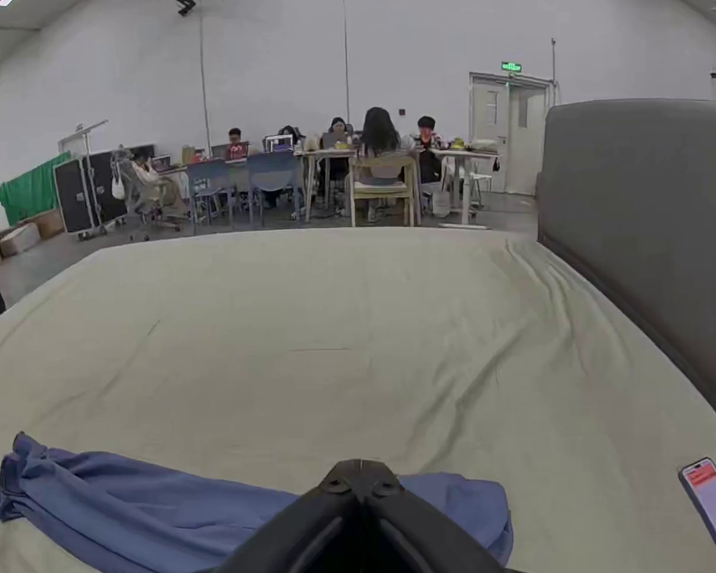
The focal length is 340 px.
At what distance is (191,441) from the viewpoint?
0.37 m

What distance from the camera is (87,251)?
3502 millimetres

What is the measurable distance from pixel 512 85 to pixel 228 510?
22.293ft

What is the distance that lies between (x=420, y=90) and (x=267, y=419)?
19.707 ft

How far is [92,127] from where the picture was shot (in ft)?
17.34

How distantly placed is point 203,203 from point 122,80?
425.4cm

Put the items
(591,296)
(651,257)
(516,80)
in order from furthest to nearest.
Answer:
1. (516,80)
2. (591,296)
3. (651,257)

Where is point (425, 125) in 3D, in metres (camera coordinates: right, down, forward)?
(0.773, -1.895, 3.655)

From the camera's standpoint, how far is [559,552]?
0.719ft

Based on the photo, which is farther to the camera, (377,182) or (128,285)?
(377,182)

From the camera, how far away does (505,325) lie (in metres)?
0.61

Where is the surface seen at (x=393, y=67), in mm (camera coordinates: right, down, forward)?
(578, -3719, 4998)

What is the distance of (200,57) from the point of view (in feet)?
16.12

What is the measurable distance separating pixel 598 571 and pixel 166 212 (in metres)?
4.86

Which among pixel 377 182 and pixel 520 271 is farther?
pixel 377 182

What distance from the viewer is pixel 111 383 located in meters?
0.47

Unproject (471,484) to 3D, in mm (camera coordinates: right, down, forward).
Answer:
(115, 195, 287)

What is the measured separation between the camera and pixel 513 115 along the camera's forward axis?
5.28 meters

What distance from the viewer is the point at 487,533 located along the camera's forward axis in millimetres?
233

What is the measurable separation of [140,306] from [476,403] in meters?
0.79

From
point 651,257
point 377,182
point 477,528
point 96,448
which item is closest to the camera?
point 477,528

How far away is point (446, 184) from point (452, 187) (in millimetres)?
93

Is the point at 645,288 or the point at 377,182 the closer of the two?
the point at 645,288
